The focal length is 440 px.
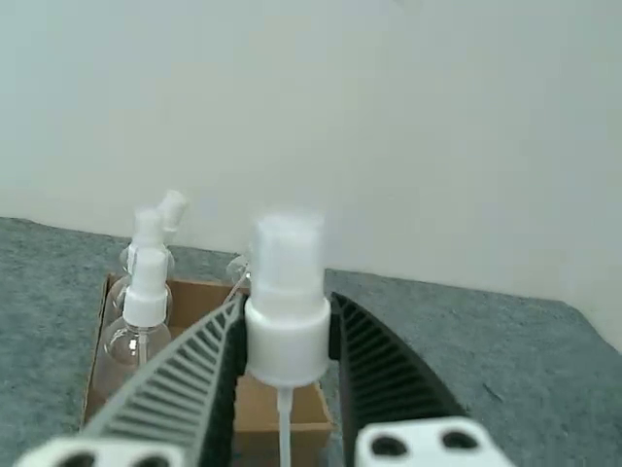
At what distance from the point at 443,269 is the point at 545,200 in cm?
18.3

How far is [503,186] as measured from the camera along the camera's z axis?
2.086 feet

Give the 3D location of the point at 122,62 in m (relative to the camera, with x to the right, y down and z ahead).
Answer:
(-0.187, -0.173, 0.440)

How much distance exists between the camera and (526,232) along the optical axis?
69.0 cm

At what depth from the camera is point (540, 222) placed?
68.7 centimetres

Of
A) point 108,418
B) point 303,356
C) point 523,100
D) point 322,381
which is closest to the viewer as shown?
point 108,418

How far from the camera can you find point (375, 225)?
61.2 cm

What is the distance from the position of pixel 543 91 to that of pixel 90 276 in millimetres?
591

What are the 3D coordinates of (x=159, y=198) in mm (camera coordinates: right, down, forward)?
(-177, -44, 516)

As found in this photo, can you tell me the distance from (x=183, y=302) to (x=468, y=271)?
47.9 cm

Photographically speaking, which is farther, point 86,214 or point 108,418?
point 86,214

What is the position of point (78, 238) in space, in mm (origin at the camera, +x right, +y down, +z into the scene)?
(-263, 3, 498)

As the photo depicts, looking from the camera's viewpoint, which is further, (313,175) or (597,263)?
(597,263)

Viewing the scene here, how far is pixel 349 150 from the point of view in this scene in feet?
1.796

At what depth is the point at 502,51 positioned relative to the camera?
21.02 inches

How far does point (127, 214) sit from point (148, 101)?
135 millimetres

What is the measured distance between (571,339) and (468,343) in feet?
0.787

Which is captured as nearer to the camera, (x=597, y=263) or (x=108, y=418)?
(x=108, y=418)

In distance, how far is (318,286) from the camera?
0.126 m

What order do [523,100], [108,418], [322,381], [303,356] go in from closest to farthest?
[108,418] → [303,356] → [322,381] → [523,100]

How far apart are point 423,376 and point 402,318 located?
496 millimetres

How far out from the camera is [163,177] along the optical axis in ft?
1.658

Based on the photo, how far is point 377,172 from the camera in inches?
22.54
